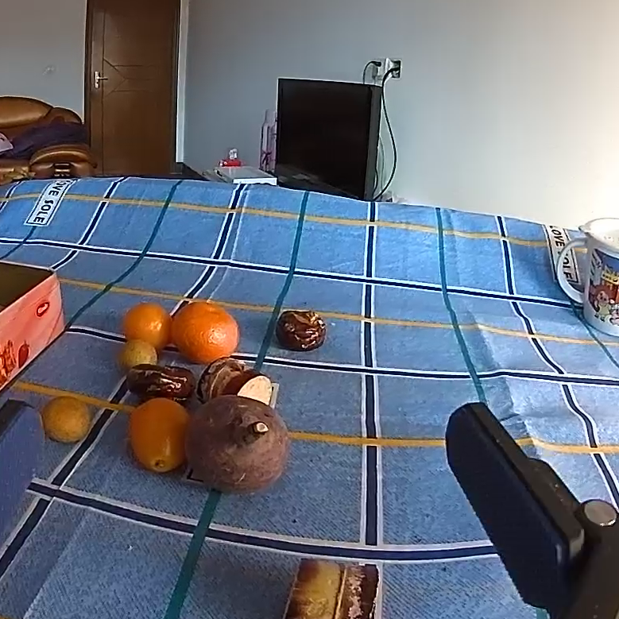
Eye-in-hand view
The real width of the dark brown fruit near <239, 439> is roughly 0.047m.
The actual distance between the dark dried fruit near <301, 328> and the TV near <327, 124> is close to 1.700m.
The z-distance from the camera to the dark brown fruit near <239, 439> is 0.205m.
